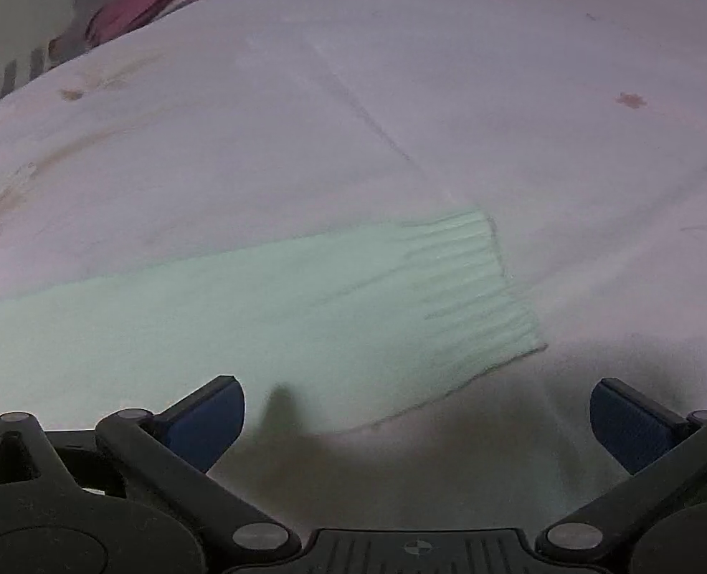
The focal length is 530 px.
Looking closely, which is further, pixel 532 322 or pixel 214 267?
pixel 214 267

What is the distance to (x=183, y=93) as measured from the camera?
349 mm

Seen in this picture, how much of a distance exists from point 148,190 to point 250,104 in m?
0.09

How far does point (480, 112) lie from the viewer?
0.921 feet

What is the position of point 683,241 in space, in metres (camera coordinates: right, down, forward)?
(0.142, -0.018, 0.198)

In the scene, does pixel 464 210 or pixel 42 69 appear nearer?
pixel 464 210

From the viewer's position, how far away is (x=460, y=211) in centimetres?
23.1

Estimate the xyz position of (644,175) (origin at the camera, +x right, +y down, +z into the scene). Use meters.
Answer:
(0.141, -0.053, 0.229)

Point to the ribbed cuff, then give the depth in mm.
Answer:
(476, 289), 201 mm

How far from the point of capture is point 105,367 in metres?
0.20

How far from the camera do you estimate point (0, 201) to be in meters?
0.30

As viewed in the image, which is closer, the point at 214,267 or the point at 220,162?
the point at 214,267

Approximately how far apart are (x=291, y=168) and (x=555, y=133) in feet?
0.46

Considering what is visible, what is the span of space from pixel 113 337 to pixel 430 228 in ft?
0.47

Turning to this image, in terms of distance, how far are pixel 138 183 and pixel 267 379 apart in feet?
0.52

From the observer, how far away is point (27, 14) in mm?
1412

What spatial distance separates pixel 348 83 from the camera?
322 mm

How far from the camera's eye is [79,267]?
0.24 metres
